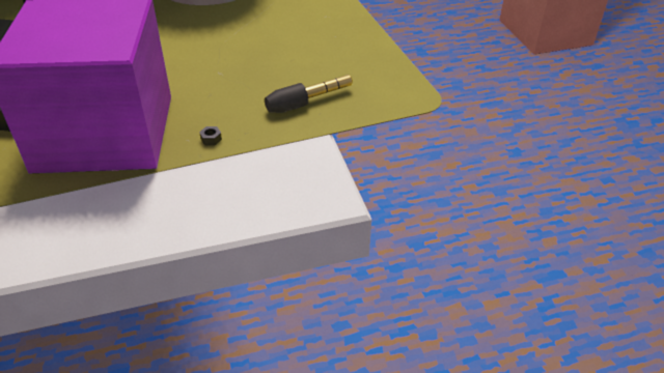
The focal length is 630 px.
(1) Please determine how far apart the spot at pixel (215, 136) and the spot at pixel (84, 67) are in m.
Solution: 0.074 m
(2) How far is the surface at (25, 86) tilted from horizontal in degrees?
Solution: 90 degrees
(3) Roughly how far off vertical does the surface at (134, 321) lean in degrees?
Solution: 90 degrees
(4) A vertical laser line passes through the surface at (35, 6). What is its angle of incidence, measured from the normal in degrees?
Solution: 0 degrees
